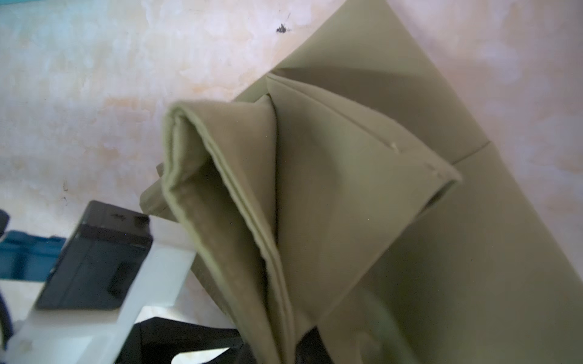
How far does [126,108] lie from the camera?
0.21 m

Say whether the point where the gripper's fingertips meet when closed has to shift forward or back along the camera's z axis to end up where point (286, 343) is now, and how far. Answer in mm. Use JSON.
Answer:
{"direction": "back", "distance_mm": 32}

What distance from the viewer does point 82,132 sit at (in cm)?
23.2

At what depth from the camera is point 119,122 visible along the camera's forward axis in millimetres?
213

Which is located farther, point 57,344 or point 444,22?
point 444,22

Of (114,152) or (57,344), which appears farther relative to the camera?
(114,152)

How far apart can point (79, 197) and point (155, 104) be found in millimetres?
146

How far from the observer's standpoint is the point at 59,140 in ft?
0.81

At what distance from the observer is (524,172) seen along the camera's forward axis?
0.373 feet

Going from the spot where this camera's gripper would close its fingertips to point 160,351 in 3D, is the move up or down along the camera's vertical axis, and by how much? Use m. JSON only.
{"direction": "down", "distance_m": 0.051}

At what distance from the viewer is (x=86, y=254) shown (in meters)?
0.07

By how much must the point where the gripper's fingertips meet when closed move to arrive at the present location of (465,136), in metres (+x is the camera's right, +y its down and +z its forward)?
(0.109, -0.071, 0.027)

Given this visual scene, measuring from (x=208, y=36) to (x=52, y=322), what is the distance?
0.19 meters

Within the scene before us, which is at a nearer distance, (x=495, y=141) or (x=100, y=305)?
(x=100, y=305)

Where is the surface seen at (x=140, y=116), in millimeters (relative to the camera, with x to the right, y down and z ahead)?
(-142, -53, 204)

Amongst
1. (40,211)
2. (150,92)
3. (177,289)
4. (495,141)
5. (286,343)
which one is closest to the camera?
(286,343)

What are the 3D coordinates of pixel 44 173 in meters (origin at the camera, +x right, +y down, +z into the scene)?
(-0.299, 0.001, 0.255)

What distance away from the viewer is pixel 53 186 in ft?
0.82

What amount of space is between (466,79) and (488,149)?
0.134 feet

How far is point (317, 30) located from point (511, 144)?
0.14m

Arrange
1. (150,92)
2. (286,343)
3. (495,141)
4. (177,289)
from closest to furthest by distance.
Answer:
(286,343) → (177,289) → (495,141) → (150,92)

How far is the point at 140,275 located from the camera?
3.28 inches

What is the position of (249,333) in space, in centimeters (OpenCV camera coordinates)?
(-1.1, 4.7, 6.4)

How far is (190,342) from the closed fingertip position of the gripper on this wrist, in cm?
8.8

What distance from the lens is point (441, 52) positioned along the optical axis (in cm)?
12.6

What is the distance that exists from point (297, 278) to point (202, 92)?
0.539 ft

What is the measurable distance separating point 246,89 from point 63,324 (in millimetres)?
156
